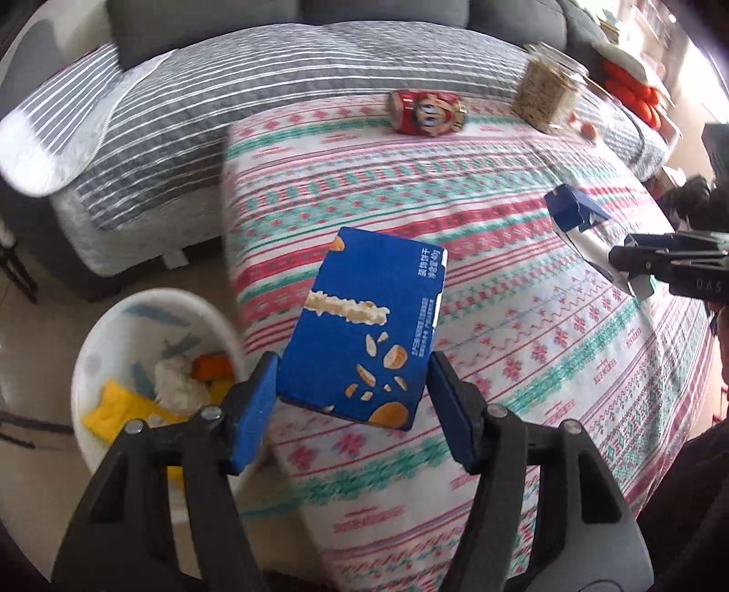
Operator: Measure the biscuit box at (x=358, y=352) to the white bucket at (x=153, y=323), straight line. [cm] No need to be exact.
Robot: Best guess: 22 centimetres.
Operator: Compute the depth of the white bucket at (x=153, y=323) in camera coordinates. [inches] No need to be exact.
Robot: 8 inches or so.
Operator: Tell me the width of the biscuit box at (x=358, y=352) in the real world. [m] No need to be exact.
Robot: Something like 0.06 metres.
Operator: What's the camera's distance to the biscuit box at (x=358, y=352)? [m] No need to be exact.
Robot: 0.11 metres, roughly.
